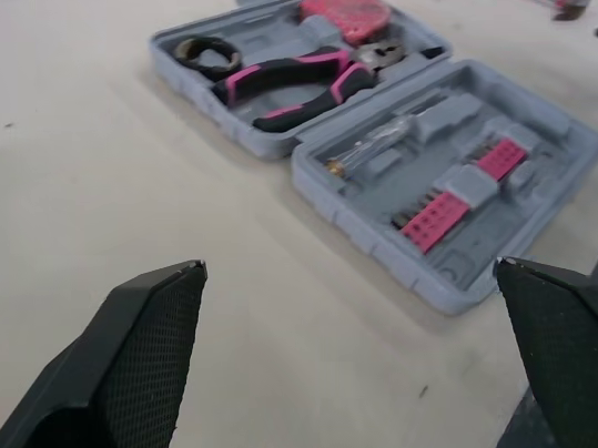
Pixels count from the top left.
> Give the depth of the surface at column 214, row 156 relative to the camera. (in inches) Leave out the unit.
9.6
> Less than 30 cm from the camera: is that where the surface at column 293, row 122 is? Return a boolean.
true
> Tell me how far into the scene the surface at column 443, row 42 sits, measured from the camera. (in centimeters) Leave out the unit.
33.4
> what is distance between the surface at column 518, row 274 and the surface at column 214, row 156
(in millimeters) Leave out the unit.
185
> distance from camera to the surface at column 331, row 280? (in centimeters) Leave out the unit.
20.1
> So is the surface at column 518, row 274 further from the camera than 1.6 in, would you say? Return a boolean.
true
